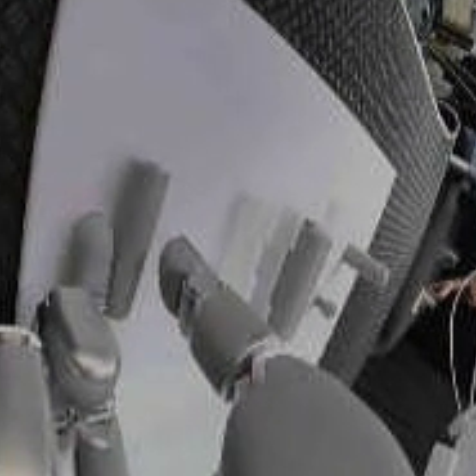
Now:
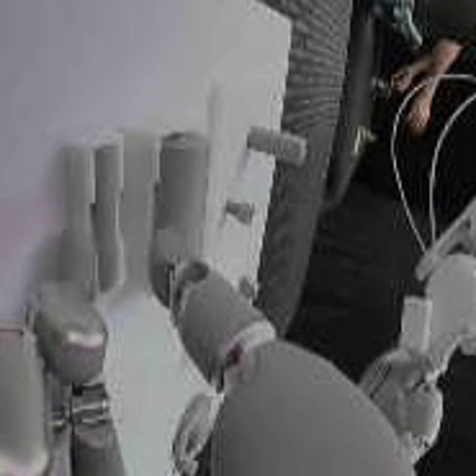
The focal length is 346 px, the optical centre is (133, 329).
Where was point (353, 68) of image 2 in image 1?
[432, 231]
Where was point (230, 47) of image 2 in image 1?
[350, 174]
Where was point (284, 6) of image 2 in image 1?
[387, 150]
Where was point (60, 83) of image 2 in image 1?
[253, 146]
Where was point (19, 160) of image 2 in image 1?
[217, 183]
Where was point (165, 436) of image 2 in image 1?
[206, 475]
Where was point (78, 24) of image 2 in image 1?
[274, 112]
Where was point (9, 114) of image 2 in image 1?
[223, 148]
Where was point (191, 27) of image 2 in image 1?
[332, 147]
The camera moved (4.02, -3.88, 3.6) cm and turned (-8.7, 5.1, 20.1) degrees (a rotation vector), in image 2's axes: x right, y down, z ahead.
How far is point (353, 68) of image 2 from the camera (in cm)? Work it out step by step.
Same point in image 1: (432, 231)
Lens distortion: too large to triangulate
Estimated depth ≈ 106.1 cm
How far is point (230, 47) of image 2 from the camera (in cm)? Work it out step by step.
Same point in image 1: (350, 174)
Lens distortion: too large to triangulate
Estimated depth ≈ 18.9 cm
